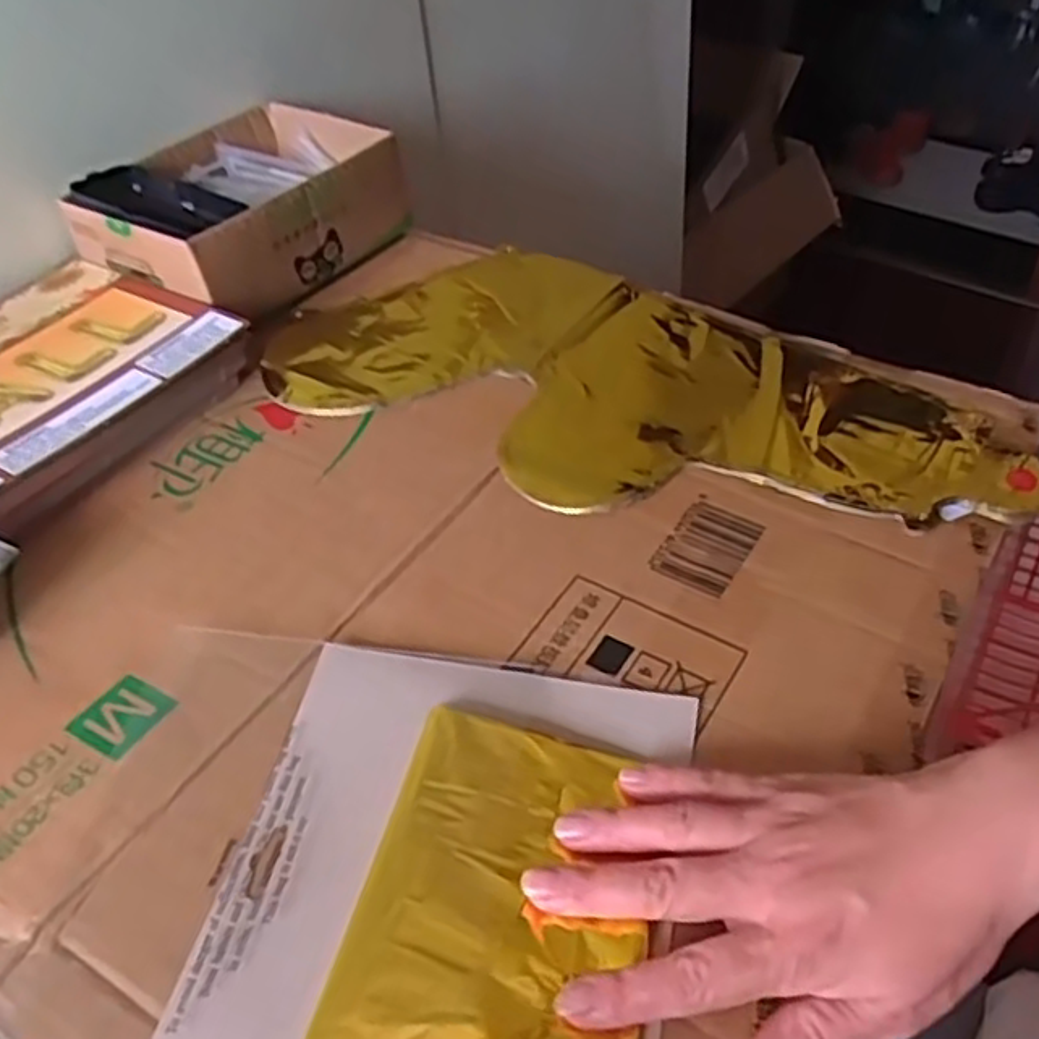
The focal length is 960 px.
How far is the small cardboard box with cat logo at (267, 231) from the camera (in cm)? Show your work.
Edge pixels: (83, 258), (392, 134)
Actual size ≈ 22.4 cm
Size in pixels = sqrt((392 - 83)^2 + (258 - 134)^2) = 333 px
Depth = focal length * actual size / size in pixels = 960 * 22.4 / 333 = 64.6 cm
